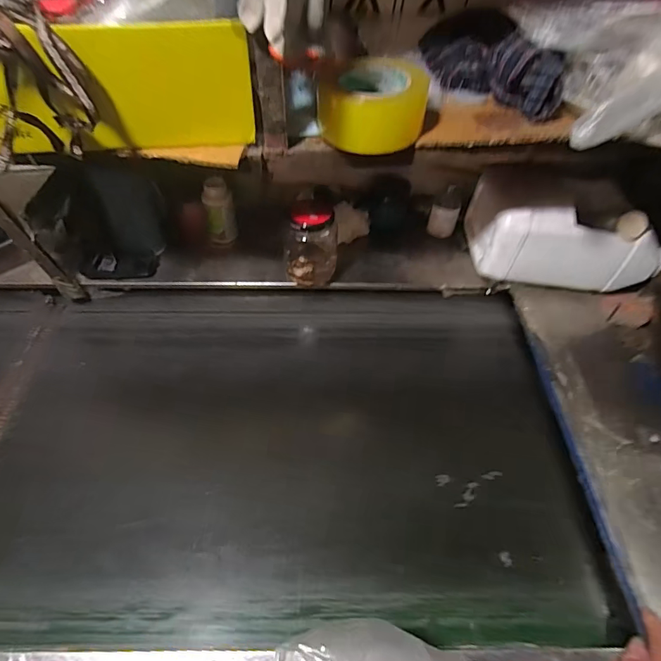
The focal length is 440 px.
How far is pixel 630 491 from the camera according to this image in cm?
51.7

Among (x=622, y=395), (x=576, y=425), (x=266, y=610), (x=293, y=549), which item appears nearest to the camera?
(x=266, y=610)

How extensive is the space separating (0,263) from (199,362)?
0.422 metres

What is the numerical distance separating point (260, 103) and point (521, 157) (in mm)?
295

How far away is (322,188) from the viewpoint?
752 mm

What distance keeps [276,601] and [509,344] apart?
467mm

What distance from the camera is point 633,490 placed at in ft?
1.696

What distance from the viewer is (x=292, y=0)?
1.155ft

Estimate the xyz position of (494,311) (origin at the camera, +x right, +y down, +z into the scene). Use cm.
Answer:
(26.4, -3.1, 71.3)

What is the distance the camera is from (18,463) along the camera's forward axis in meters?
0.554

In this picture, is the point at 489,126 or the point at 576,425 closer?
the point at 489,126

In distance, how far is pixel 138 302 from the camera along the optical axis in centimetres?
71.0

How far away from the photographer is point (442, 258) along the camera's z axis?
78.0 centimetres

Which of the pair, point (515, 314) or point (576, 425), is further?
point (515, 314)

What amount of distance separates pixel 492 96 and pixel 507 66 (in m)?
0.045

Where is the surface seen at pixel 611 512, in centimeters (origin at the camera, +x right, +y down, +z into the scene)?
(32.1, 20.8, 50.6)

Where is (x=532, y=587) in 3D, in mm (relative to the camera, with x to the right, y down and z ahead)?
(214, 272, 469)

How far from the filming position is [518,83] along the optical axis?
1.697 feet

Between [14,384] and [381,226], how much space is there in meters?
0.626

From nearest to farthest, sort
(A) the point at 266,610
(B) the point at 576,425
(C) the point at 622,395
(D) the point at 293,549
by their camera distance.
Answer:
(A) the point at 266,610 → (D) the point at 293,549 → (B) the point at 576,425 → (C) the point at 622,395

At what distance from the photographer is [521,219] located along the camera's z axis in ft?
2.099

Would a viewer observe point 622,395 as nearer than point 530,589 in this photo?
No

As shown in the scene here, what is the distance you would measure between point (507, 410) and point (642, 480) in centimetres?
16.5
